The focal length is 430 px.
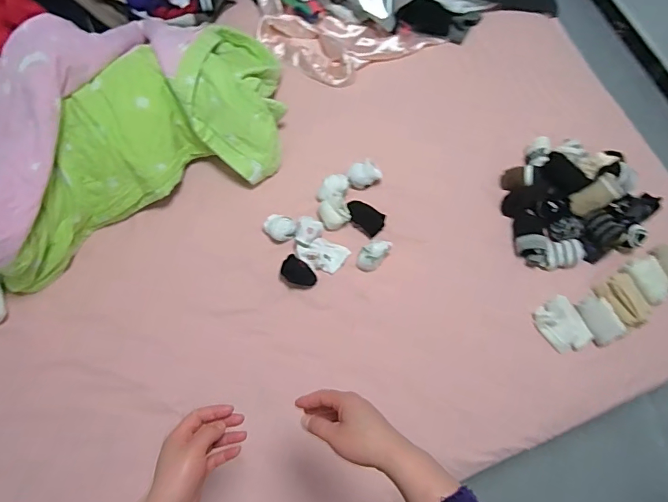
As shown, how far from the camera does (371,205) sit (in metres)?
0.998

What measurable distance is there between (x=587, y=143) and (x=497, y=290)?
445 mm

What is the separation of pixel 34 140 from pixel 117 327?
40.6cm

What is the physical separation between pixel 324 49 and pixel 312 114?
189 mm

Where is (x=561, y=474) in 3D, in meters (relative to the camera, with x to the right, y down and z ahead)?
(0.665, 0.651, 1.245)

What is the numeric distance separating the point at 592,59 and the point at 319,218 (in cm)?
187.3

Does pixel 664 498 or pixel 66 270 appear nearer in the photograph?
pixel 66 270

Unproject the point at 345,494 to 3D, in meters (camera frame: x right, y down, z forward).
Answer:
(0.024, 0.508, 0.893)

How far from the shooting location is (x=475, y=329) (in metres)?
0.915

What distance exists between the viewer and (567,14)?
2073 millimetres

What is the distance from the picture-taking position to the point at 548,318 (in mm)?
900

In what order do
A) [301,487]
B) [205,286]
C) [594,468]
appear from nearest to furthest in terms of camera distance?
[301,487]
[205,286]
[594,468]

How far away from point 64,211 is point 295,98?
1.925 feet

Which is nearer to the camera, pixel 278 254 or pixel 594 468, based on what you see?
pixel 278 254

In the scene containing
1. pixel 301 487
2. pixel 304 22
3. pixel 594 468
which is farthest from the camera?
pixel 594 468

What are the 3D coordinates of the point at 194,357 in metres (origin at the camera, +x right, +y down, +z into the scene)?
(-0.301, 0.229, 0.921)

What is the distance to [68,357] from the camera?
0.899m

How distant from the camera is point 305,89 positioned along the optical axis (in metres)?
1.094

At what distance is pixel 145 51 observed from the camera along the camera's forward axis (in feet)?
3.011

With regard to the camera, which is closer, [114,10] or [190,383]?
[190,383]

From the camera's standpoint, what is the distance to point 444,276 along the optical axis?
3.126ft

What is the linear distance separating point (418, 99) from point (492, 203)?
34.1cm

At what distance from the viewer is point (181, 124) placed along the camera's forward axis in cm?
93.9
